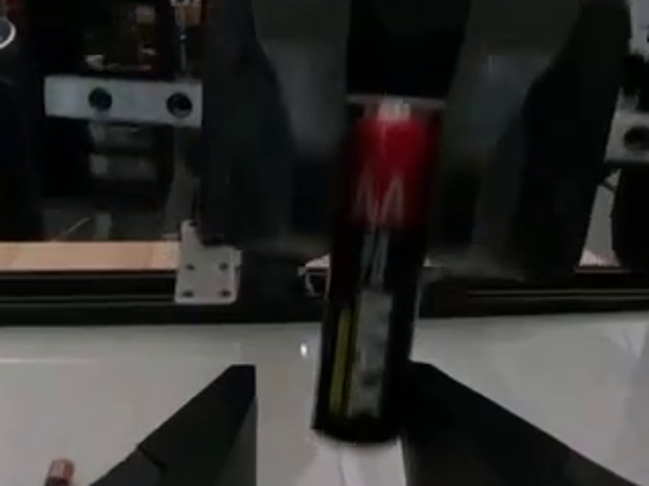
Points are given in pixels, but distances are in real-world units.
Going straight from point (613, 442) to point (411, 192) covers 40.2 centimeters.
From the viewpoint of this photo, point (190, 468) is 6.7 centimeters away.
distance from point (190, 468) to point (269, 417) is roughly 36.6 centimeters
